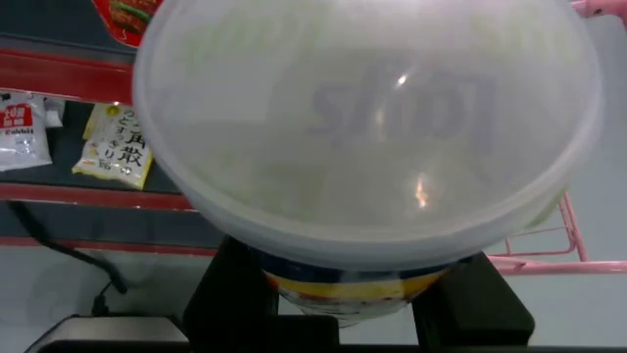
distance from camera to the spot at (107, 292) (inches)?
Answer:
39.4 inches.
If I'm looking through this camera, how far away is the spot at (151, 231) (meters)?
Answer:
0.978 meters.
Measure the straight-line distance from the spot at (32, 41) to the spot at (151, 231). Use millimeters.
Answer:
827 millimeters.
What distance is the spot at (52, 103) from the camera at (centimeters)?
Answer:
62.3 centimeters.
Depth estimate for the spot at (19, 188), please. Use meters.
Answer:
0.605 meters.
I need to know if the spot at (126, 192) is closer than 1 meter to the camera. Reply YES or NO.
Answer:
YES.
